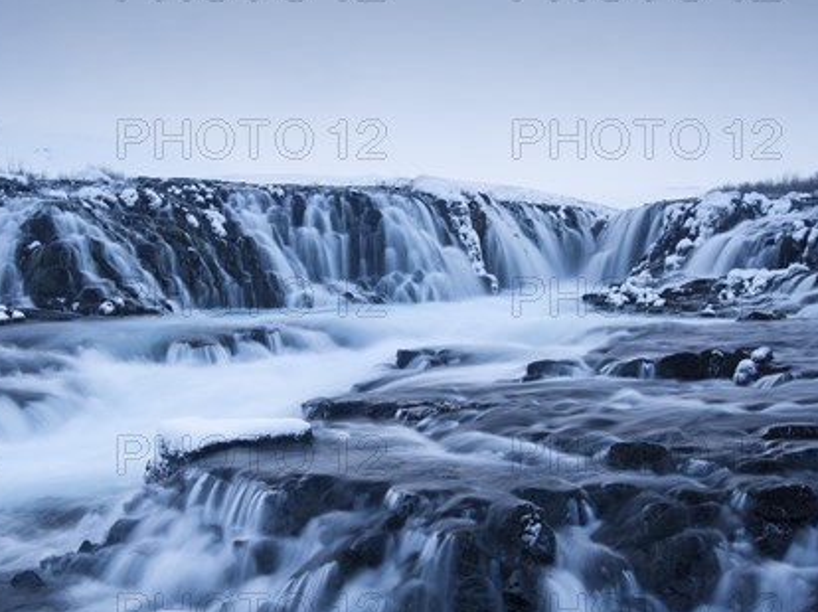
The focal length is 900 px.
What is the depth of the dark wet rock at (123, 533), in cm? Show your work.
Opposite edges: (104, 545), (139, 519)
Real span ~ 30.7 cm
Apparent span = sqrt((139 - 104)**2 + (545 - 519)**2) = 44 px
Distance from the camera = focal length * real span / apparent span = 900 * 30.7 / 44 = 628.0 cm
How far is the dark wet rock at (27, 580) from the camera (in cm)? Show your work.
Opposite edges: (9, 581), (45, 581)
Real span ~ 22.7 cm
Apparent span = 45 - 9 = 36 px
Distance from the camera = focal length * real span / apparent span = 900 * 22.7 / 36 = 567.5 cm
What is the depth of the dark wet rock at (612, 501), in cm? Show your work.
Opposite edges: (583, 488), (641, 488)
Real span ~ 35.5 cm
Apparent span = 641 - 583 = 58 px
Distance from the camera = focal length * real span / apparent span = 900 * 35.5 / 58 = 550.9 cm
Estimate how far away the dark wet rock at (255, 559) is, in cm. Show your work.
Opposite edges: (233, 548), (280, 548)
Real span ~ 29.6 cm
Apparent span = 280 - 233 = 47 px
Distance from the camera = focal length * real span / apparent span = 900 * 29.6 / 47 = 566.8 cm
